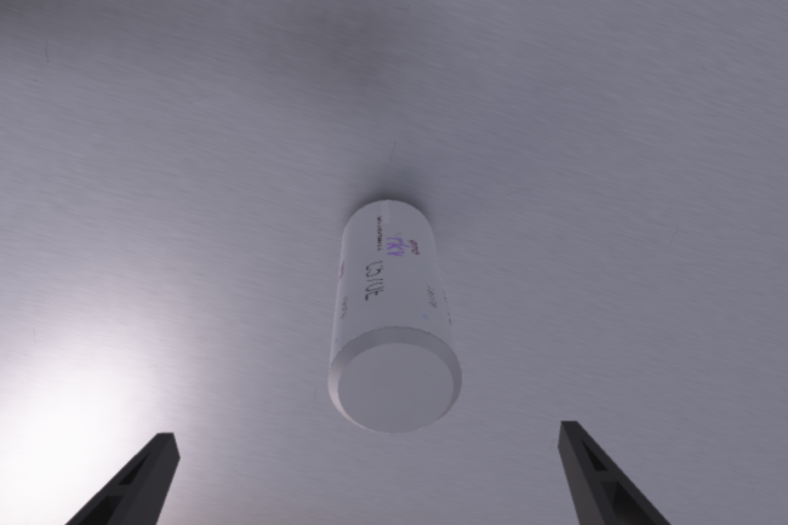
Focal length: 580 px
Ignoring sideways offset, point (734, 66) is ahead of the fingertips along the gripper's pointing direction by 21.2 centimeters.
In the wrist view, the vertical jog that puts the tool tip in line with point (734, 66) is 5.3 centimeters up.
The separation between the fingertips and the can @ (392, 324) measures 8.1 centimeters.
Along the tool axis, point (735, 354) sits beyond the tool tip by 21.6 centimeters.
